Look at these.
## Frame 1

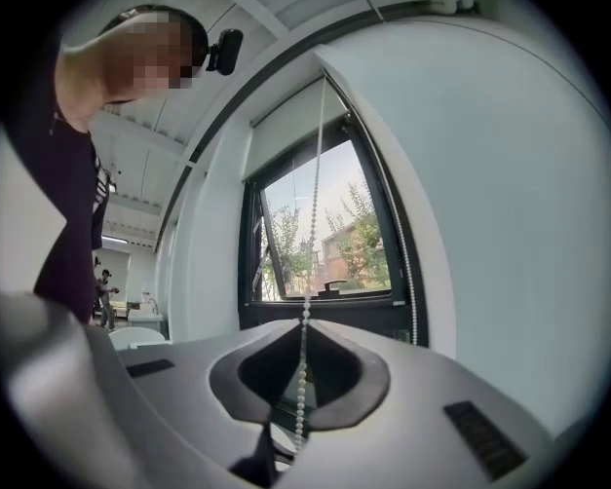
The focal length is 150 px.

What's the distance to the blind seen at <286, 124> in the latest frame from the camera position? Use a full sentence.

The depth at the blind seen at <286, 124> in the latest frame is 79.2 centimetres.

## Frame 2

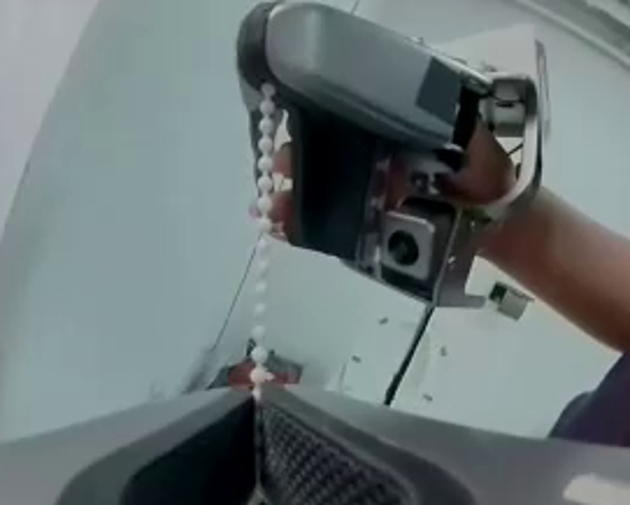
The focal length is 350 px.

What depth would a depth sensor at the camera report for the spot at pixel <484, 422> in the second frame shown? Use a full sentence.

The spot at pixel <484, 422> in the second frame shown is at a depth of 173.9 centimetres.

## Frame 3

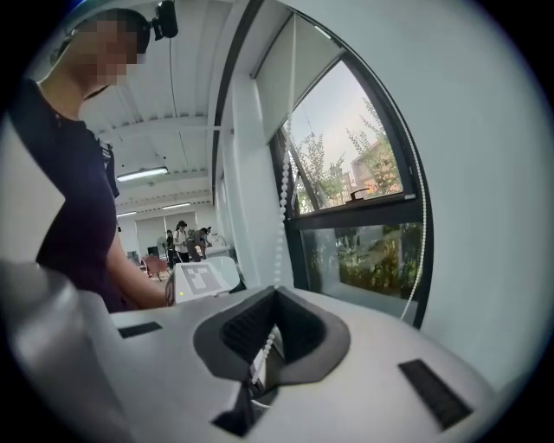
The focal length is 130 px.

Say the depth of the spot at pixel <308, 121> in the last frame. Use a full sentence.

The estimated depth of the spot at pixel <308, 121> in the last frame from the camera is 72.1 centimetres.

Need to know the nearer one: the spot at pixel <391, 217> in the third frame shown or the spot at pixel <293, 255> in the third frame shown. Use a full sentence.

Of the two, the spot at pixel <391, 217> in the third frame shown and the spot at pixel <293, 255> in the third frame shown, the one nearest the camera is the spot at pixel <391, 217> in the third frame shown.

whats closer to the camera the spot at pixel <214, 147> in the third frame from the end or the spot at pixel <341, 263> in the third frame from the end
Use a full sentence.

Of the spot at pixel <214, 147> in the third frame from the end and the spot at pixel <341, 263> in the third frame from the end, the one in front from the camera's view is the spot at pixel <341, 263> in the third frame from the end.

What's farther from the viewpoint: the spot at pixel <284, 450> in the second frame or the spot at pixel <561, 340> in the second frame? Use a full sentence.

When the spot at pixel <284, 450> in the second frame and the spot at pixel <561, 340> in the second frame are compared by camera distance, the farther is the spot at pixel <561, 340> in the second frame.

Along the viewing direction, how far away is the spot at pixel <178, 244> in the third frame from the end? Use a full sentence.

The spot at pixel <178, 244> in the third frame from the end appears at a camera distance of 115.3 centimetres.

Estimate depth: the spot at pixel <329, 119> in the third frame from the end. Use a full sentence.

The image puts the spot at pixel <329, 119> in the third frame from the end at a depth of 59.7 centimetres.

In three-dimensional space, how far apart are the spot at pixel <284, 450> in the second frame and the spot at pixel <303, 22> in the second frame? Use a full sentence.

A straight line from the spot at pixel <284, 450> in the second frame to the spot at pixel <303, 22> in the second frame would be 12.1 centimetres long.

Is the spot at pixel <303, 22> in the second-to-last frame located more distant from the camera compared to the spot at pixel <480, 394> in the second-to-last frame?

No.

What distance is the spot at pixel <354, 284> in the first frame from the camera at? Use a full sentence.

The estimated depth of the spot at pixel <354, 284> in the first frame from the camera is 62.3 centimetres.

